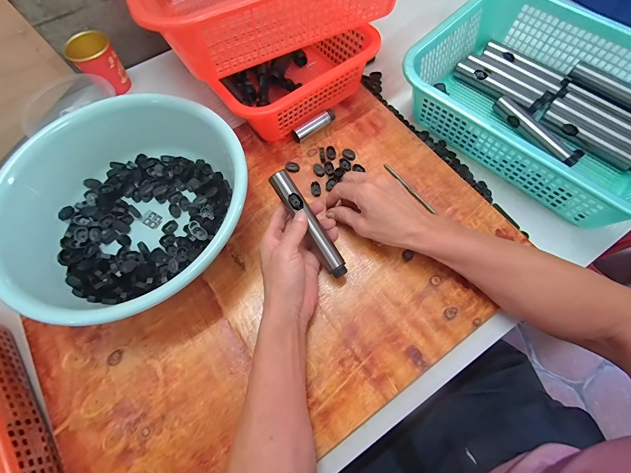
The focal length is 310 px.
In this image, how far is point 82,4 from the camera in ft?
1.642

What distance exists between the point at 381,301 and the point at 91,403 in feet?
1.189

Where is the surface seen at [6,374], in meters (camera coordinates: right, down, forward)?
(-0.346, 0.155, 0.356)

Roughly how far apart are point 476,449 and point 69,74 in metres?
0.856

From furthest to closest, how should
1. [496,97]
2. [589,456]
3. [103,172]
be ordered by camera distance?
[496,97], [103,172], [589,456]

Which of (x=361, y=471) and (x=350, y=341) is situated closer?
(x=350, y=341)

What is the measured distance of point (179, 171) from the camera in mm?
475

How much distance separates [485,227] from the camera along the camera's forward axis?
436mm

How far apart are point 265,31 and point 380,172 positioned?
24.7 centimetres

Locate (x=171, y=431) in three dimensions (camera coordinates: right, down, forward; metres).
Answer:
(-0.160, 0.218, 0.355)

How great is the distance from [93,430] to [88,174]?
1.101 ft

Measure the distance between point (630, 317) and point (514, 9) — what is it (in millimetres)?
517

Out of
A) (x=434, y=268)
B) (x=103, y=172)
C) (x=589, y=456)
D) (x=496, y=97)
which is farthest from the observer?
(x=496, y=97)

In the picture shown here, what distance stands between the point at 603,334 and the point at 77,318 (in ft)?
1.748

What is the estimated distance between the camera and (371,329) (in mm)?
391

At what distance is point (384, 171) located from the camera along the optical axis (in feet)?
1.571

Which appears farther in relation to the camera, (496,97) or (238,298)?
(496,97)

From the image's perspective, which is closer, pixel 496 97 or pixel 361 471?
pixel 361 471

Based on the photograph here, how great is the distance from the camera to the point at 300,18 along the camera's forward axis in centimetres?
40.8

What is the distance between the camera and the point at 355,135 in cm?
50.8

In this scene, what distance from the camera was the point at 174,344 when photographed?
39.2 cm

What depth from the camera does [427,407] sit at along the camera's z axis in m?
0.492

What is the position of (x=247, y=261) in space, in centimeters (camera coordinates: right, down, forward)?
(-9.4, 3.5, 43.2)
